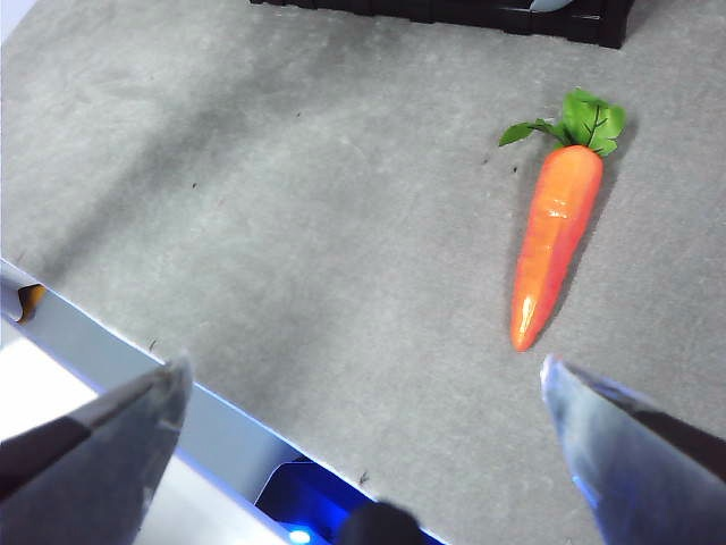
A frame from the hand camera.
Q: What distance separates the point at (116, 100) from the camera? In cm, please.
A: 59.6
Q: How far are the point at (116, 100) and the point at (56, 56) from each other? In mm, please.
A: 176
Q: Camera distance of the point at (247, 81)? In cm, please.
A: 53.2
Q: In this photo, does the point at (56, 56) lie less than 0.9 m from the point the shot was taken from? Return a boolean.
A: True
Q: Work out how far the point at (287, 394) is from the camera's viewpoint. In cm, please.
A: 37.9
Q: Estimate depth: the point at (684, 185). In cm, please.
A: 34.4
